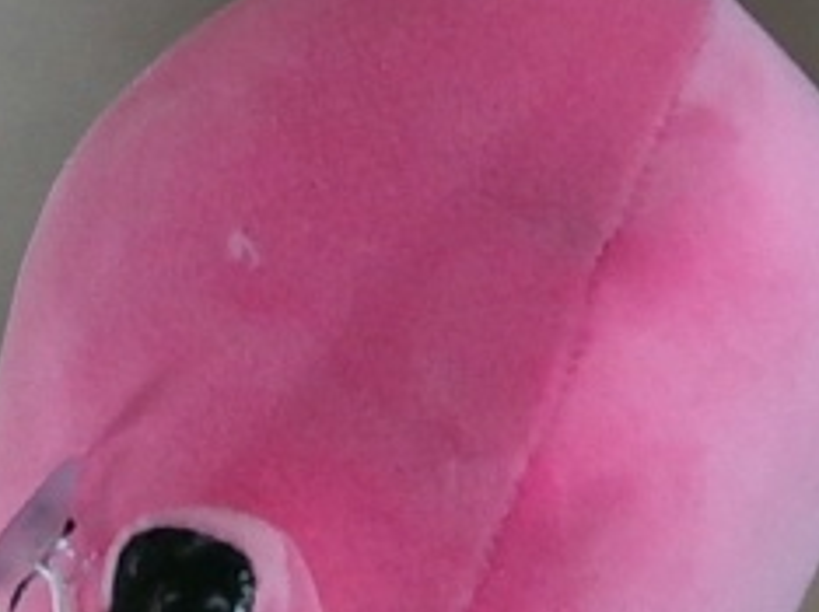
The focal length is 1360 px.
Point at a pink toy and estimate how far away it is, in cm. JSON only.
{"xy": [453, 285], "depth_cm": 17.4}
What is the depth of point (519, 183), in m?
0.17
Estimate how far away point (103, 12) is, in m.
0.37
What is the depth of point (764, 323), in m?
0.18
